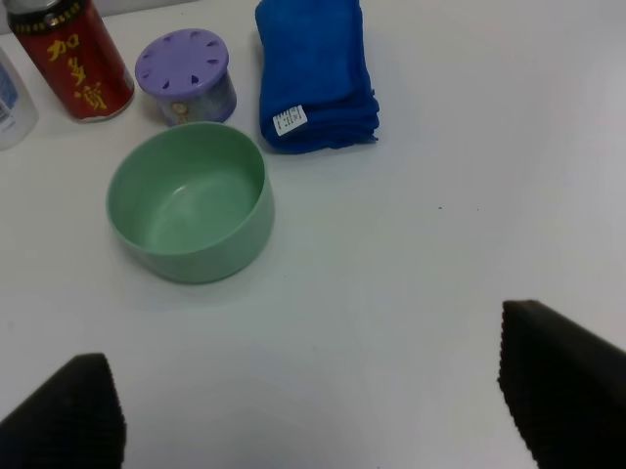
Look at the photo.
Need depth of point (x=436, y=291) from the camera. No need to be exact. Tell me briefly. It's roughly 41 centimetres from the lens.
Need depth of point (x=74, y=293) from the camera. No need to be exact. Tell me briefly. It's roughly 46 centimetres from the lens.
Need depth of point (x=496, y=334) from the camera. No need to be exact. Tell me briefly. It's roughly 38 centimetres from the lens.
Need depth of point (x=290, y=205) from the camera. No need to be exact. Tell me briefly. It's roughly 48 centimetres from the lens.
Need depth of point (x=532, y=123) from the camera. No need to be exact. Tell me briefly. It's roughly 49 centimetres from the lens.
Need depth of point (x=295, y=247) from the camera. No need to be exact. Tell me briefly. It's roughly 45 centimetres from the lens.
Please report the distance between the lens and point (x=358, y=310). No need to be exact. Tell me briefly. Maybe 41 centimetres.
